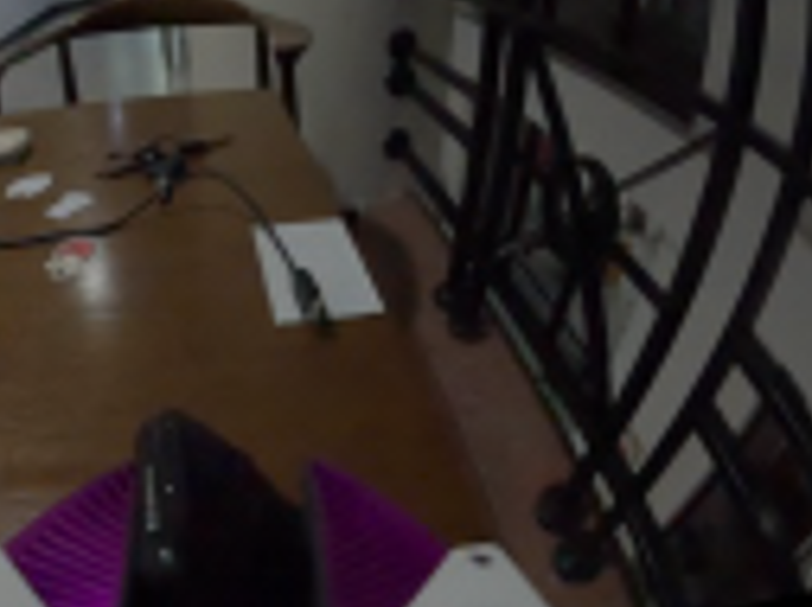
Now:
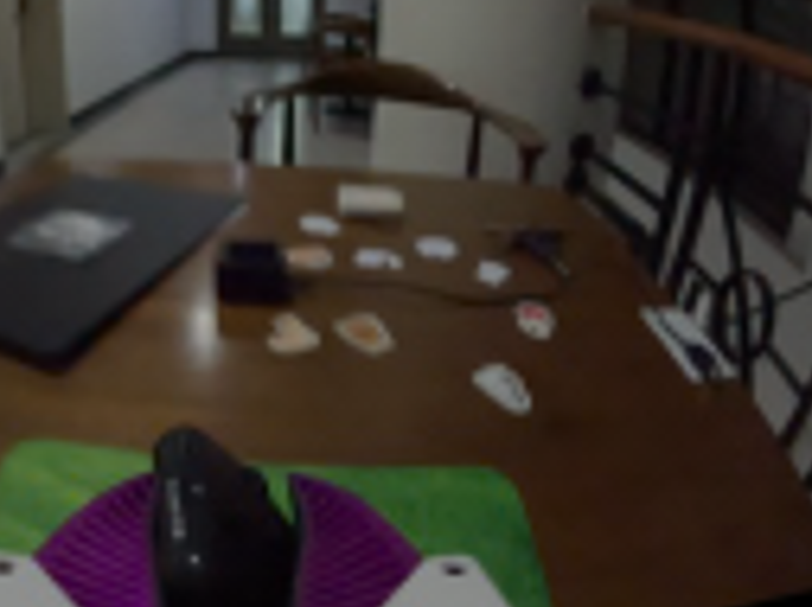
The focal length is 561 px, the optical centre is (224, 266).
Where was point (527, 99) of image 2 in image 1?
[328, 3]
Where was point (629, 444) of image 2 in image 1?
[80, 415]
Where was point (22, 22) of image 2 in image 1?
out of view
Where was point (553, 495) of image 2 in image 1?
out of view
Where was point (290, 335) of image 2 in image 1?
out of view
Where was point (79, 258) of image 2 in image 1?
out of view
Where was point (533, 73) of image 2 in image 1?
out of view
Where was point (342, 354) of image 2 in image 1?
out of view
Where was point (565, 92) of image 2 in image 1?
out of view
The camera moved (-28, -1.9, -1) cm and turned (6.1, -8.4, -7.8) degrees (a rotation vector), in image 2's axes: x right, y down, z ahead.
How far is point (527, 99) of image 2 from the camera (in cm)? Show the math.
Same point in image 1: (328, 3)
Lens distortion: too large to triangulate
Estimated depth ≈ 129.1 cm
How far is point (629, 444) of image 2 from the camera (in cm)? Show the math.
Same point in image 1: (80, 415)
Lens distortion: too large to triangulate
Estimated depth ≈ 25.3 cm
